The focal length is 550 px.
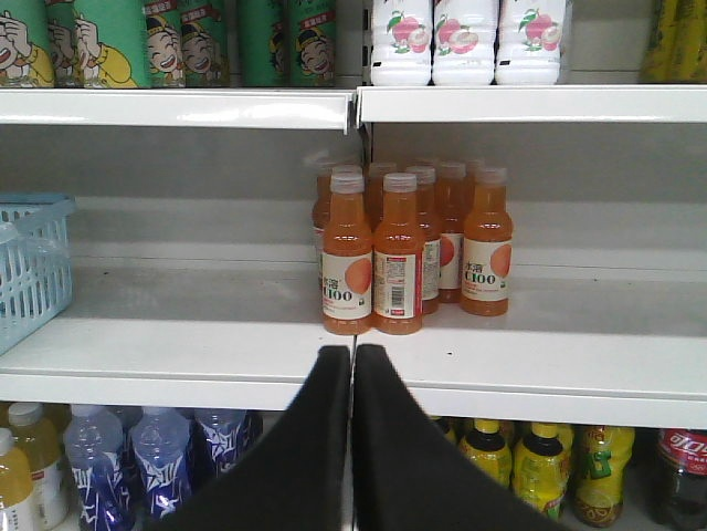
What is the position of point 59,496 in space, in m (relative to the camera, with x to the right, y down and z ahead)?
(-0.402, 0.341, 0.761)

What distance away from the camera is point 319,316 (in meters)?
0.737

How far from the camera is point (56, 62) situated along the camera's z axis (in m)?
0.572

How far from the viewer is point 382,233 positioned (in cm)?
65.9

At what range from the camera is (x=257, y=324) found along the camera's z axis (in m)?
0.716

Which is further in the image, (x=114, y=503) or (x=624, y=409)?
(x=114, y=503)

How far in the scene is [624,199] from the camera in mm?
839

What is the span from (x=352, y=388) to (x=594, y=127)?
0.818m

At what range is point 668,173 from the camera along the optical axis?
32.35 inches

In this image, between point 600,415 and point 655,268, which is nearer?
point 600,415

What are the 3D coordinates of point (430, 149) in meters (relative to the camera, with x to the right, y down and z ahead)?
(0.124, -0.156, 0.851)

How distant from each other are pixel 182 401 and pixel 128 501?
0.269m

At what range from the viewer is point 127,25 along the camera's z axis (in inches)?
20.84

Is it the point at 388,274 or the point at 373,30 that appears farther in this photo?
the point at 388,274

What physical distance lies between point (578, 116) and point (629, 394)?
0.956ft

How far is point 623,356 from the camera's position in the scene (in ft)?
2.061

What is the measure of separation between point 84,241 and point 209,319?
1.129 feet

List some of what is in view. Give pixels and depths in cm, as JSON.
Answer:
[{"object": "coke", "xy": [679, 475], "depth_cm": 73.3}]
